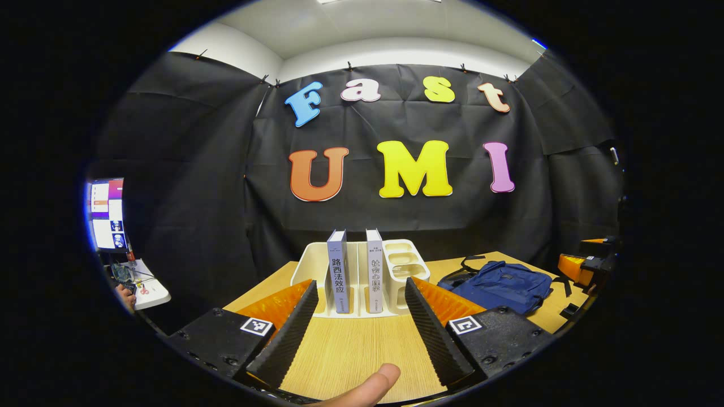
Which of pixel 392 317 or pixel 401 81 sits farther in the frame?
pixel 401 81

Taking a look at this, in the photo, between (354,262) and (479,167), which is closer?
(354,262)

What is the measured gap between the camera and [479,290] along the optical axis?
0.362 meters

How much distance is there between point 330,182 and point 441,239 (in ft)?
1.907

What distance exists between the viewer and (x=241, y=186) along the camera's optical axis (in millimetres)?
765

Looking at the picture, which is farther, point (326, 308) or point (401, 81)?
point (401, 81)

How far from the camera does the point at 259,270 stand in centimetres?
78.9

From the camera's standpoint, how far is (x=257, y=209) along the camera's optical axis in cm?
80.0

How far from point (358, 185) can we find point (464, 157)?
530 millimetres

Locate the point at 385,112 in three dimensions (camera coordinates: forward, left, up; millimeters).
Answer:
(792, -122, 540)

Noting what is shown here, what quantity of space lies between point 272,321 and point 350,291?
1.608ft

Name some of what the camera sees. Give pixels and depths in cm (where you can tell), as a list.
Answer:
- monitor (106,215)
- white bookshelf (305,268): 46.1 cm
- wooden bench (350,350)
- white book (374,271): 37.3 cm
- grey-blue book (338,271): 37.1 cm

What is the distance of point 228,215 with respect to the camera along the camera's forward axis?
2.241 feet

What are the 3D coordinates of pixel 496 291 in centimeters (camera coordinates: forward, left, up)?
(32.4, -36.6, -26.4)

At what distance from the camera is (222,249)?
62.2cm

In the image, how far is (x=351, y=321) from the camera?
34.5cm

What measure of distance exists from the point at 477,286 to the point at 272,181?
0.964 meters

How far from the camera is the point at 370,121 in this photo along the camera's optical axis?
803 mm
